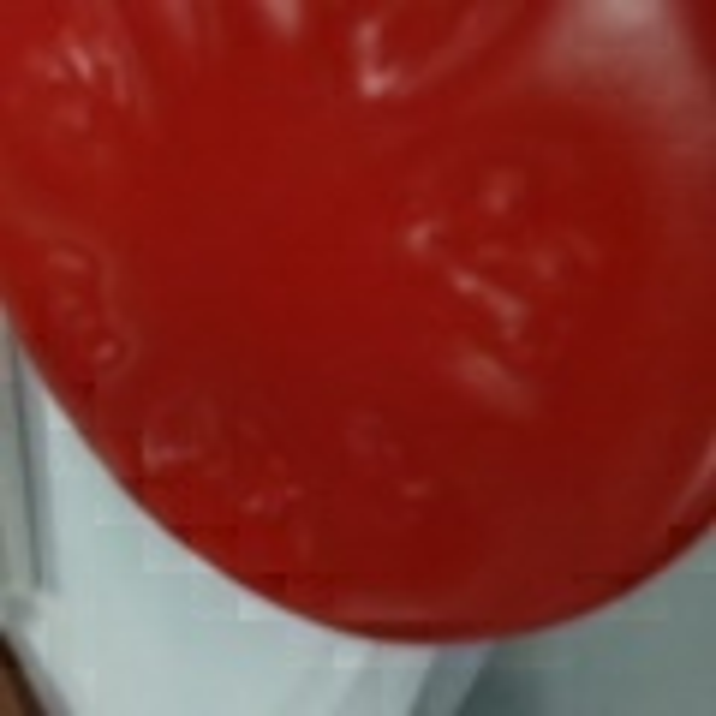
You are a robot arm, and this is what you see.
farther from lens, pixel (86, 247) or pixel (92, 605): pixel (92, 605)
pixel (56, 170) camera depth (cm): 7.0
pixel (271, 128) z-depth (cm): 5.6
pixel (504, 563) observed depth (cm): 5.9
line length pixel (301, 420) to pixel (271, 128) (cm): 2.1
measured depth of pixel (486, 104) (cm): 4.8
